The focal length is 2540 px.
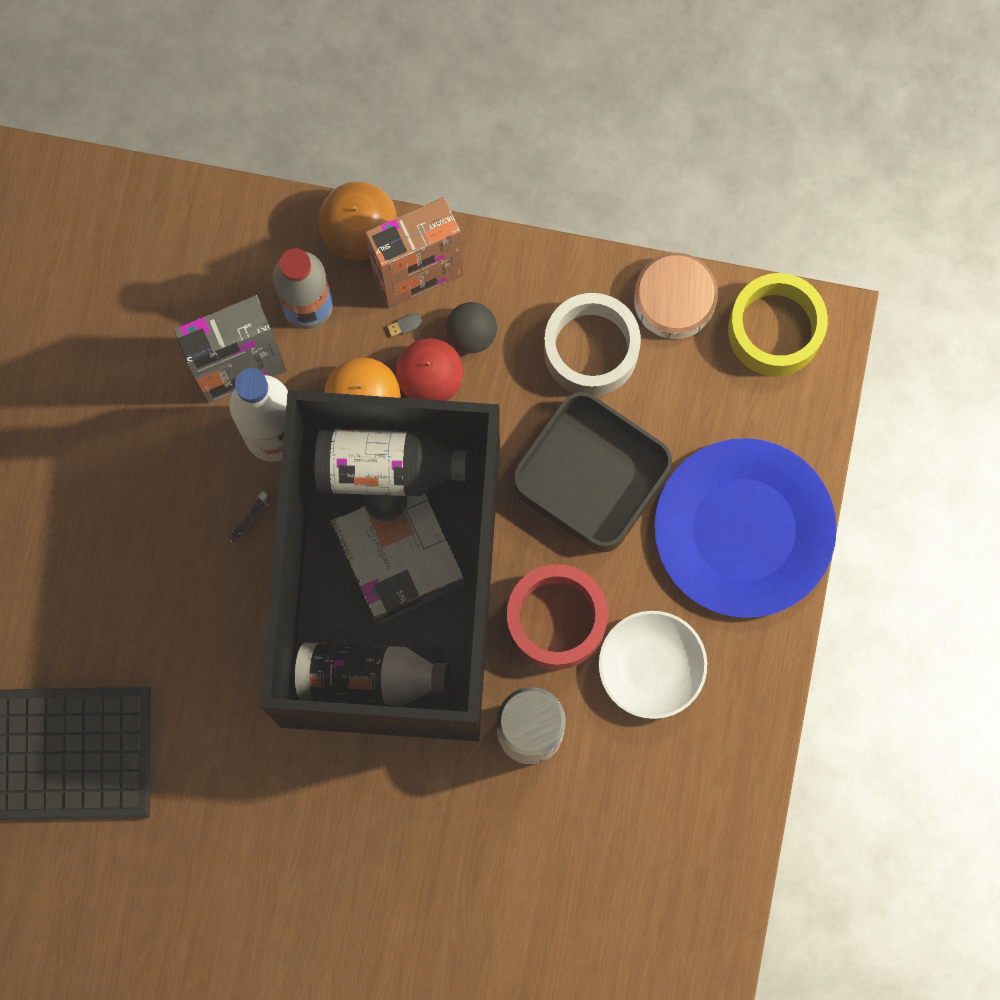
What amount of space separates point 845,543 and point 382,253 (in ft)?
3.469

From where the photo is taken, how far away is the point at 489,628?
2577 mm

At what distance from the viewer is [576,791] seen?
254.8cm

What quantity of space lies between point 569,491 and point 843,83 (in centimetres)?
107.3

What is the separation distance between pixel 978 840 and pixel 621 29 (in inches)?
46.40

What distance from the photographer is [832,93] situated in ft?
11.243

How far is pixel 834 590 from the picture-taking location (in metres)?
3.309

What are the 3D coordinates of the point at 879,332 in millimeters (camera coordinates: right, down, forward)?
(503, -222, 3369)

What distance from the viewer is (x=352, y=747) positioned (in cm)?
255.7

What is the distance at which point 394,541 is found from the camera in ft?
8.302

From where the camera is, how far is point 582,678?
2.568m

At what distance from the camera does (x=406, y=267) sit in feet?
8.257

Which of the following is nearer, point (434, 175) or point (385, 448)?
point (385, 448)

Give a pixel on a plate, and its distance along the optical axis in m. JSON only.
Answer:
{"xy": [745, 527], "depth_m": 2.590}

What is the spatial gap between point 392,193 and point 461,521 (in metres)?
0.925

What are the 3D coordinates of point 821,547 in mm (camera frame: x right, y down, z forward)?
(326, 48, 2576)

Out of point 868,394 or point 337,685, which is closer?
point 337,685

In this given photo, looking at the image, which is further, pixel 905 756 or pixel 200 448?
pixel 905 756
